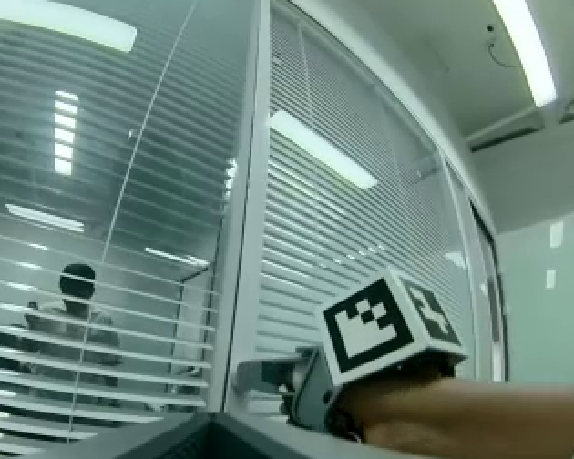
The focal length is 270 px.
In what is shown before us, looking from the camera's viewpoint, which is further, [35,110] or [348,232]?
[348,232]

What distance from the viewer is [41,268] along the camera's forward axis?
195 millimetres

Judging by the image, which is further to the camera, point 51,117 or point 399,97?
point 399,97

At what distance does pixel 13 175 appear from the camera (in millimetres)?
209

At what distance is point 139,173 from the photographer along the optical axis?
317mm

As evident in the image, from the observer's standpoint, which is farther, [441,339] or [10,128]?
[10,128]

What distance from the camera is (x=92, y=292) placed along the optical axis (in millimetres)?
228

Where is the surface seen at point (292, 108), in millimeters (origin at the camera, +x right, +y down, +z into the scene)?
(19, -278, 635)

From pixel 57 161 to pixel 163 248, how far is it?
165mm

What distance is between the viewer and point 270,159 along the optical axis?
509mm

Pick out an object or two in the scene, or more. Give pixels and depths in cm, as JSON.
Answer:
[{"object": "person", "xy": [75, 321], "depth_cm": 20.6}]

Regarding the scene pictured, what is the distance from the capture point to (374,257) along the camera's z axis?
2.122 feet

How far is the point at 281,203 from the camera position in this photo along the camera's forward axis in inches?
19.03

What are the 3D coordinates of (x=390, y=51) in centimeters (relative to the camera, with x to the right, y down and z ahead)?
(79.0, -129.0, 192.1)

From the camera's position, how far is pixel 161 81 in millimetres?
399

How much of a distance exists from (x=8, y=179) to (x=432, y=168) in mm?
1600

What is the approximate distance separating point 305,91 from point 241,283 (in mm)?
581

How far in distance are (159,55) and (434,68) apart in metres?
3.377
